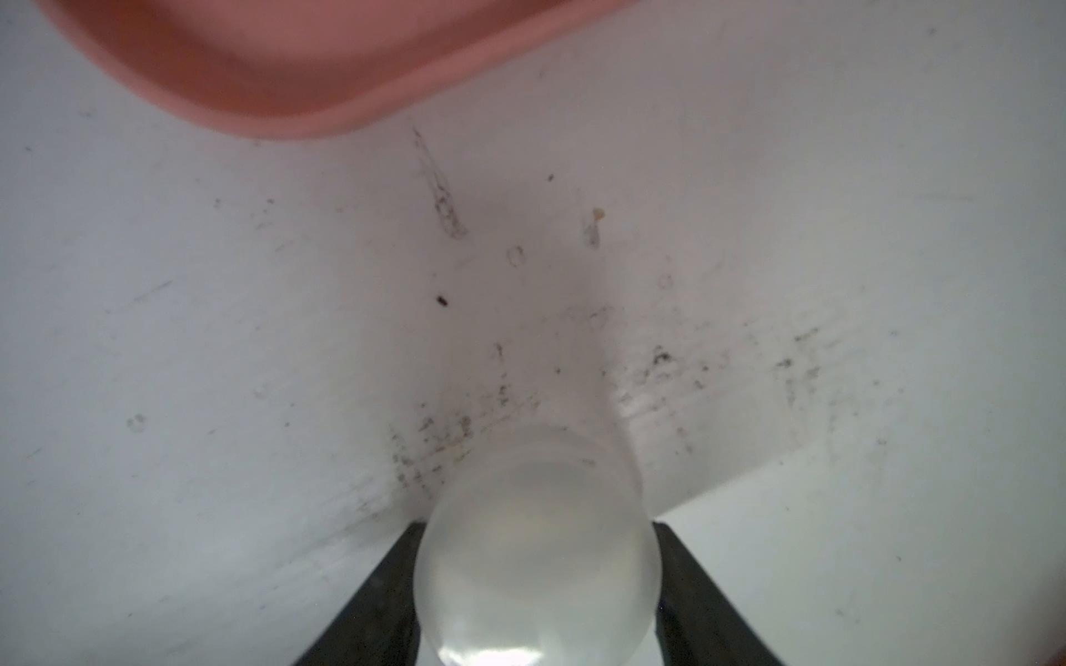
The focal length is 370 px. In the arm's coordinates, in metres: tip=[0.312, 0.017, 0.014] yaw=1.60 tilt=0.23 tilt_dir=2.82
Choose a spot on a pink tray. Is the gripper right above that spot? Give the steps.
Pink tray: at (322, 104)
Where the gripper would land: (537, 542)
Gap right in the image ≈ -0.038 m
Gap up in the image ≈ 0.091 m
Image right, in the arm's axes = (cos(yaw), sin(yaw)) = (cos(1.60), sin(1.60)) = (-0.029, 1.000)
Image up, in the arm's axes = (-sin(yaw), cos(yaw)) = (-1.000, -0.029)
Move = gap right × image right + gap up × image up = -0.038 × (-0.029, 1.000) + 0.091 × (-1.000, -0.029) = (-0.090, -0.041) m
Target = tip + move = (0.312, 0.017) + (-0.090, -0.041) = (0.222, -0.024) m
Distance to move = √((-0.090)² + (-0.041)²) = 0.099 m
Lined up (within 0.02 m)? 0.099 ≥ 0.02, so no
